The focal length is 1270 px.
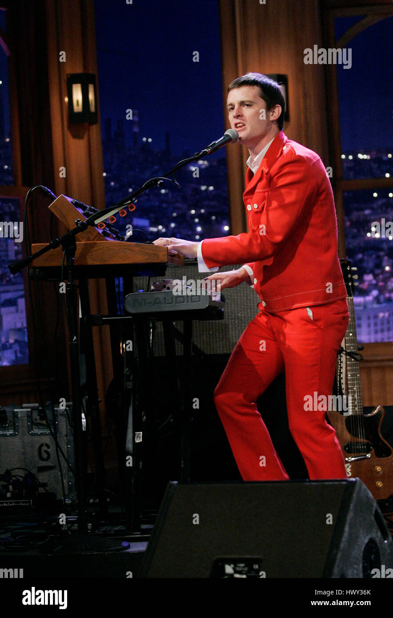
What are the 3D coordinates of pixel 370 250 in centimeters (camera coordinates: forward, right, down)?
(913, 125, -42)

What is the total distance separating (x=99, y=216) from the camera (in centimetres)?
472

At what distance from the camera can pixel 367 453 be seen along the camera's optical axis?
6684mm

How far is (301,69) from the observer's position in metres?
8.58

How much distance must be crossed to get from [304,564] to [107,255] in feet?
6.99

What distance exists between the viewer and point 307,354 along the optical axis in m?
4.77

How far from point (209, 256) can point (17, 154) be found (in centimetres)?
426

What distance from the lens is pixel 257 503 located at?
3090 millimetres

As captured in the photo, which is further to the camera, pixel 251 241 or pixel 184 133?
pixel 184 133

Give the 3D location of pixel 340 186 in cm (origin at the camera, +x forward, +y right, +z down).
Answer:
(900, 102, -87)

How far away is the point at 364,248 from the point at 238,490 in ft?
20.2

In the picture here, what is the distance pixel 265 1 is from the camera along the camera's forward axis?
8594mm

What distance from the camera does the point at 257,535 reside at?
117 inches

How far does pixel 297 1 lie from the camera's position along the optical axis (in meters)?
8.54

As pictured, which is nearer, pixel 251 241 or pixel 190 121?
pixel 251 241

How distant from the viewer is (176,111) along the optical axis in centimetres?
941

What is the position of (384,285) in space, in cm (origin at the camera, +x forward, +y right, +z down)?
(912, 135, -17)

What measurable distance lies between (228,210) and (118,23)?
1.58m

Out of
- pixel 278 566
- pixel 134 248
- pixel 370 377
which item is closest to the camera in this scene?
pixel 278 566

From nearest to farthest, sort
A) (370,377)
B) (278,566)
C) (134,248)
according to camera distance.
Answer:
1. (278,566)
2. (134,248)
3. (370,377)

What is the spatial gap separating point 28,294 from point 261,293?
398 cm

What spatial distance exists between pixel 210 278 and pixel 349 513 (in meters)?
2.38

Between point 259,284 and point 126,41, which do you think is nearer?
point 259,284
